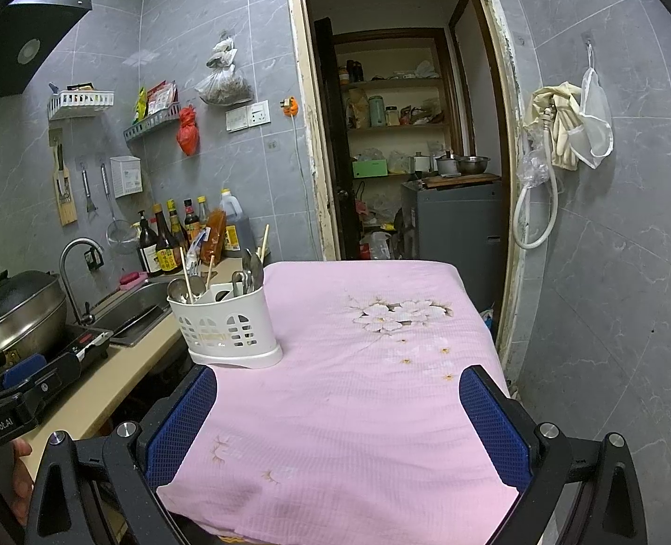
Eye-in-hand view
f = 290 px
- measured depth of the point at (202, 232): 97cm
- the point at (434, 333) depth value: 46cm
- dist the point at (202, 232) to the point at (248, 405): 78cm
